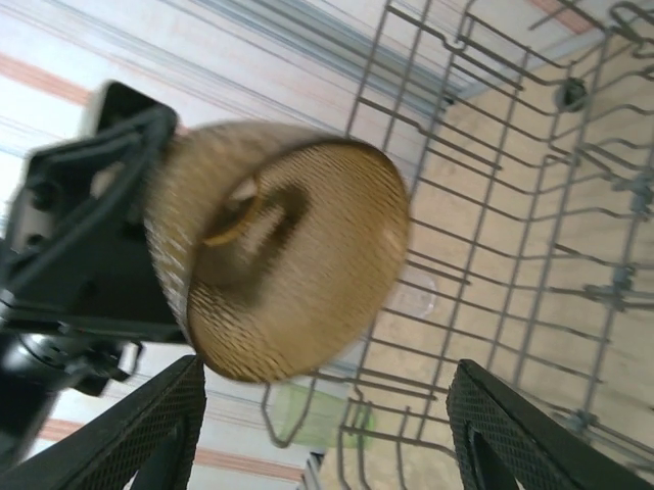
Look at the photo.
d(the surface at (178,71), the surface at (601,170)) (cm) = 61.6
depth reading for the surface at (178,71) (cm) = 66.0
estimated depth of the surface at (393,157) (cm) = 76.8
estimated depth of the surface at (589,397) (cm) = 29.5
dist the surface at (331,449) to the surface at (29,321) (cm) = 65.9
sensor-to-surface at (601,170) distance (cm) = 38.3
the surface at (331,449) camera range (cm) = 70.4
